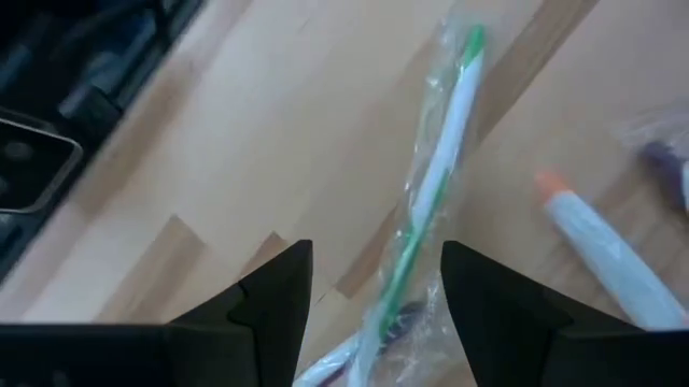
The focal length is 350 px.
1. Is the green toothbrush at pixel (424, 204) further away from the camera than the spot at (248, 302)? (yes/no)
yes
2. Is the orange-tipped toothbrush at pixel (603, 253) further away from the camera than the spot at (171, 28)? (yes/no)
no
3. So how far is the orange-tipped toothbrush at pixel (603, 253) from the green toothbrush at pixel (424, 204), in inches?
2.4
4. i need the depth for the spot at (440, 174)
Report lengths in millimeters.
135
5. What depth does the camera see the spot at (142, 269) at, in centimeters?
16.2
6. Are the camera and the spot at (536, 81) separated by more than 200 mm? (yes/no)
no
